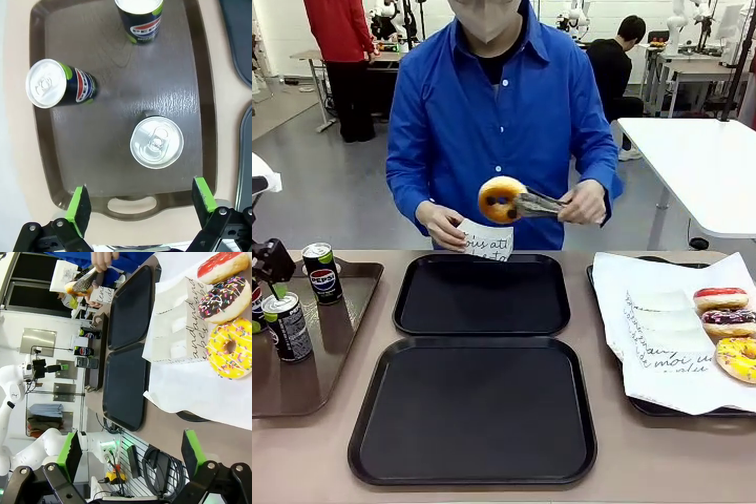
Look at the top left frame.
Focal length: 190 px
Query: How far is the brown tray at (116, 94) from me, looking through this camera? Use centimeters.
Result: 29.7
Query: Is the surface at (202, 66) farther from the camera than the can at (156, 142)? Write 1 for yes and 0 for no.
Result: 1
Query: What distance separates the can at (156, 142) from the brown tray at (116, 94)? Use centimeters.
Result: 14.3
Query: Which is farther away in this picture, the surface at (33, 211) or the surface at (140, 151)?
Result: surface at (33, 211)
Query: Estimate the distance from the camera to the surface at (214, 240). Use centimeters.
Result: 7.8
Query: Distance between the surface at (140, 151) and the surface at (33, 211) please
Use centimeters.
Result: 32.2
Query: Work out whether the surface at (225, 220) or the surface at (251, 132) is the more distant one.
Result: surface at (251, 132)
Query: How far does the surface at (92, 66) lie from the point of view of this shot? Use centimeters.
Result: 29.5
